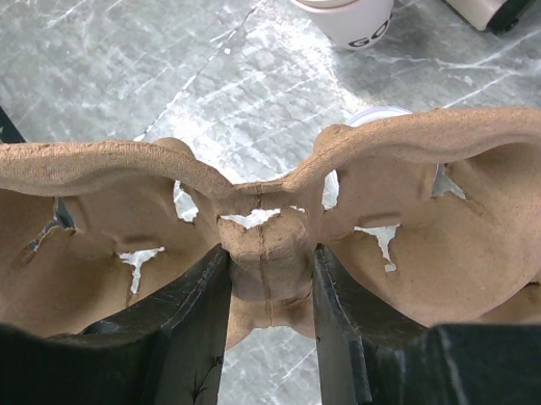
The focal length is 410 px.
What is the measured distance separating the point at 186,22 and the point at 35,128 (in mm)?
233

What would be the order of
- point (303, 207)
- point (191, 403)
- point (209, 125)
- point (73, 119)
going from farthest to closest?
point (73, 119)
point (209, 125)
point (303, 207)
point (191, 403)

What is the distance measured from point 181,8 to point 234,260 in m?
0.387

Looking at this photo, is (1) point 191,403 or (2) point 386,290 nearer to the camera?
(1) point 191,403

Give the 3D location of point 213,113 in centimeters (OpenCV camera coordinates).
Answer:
(-5.8, -9.1, 42.1)

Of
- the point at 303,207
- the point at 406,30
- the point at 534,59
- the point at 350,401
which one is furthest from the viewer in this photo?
the point at 406,30

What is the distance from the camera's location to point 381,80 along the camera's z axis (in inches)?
14.31

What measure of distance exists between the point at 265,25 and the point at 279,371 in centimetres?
33.9

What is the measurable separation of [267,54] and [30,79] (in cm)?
31.1

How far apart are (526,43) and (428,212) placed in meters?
0.265

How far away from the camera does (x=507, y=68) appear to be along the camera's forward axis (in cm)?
32.8

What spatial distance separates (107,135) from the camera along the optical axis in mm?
468

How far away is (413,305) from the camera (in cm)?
15.0

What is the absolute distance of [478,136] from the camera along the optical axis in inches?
4.36

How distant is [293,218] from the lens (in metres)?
0.126

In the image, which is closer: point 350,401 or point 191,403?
point 350,401

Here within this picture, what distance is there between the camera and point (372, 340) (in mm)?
64

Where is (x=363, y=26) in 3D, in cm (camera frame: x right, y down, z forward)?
(7.1, -13.4, 30.8)

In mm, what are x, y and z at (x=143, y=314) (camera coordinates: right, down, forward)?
(-26, 23, 85)

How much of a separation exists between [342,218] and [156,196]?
2.60 inches

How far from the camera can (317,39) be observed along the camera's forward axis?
0.385 metres

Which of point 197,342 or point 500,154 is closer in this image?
point 197,342

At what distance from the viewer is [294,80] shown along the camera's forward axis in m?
0.392
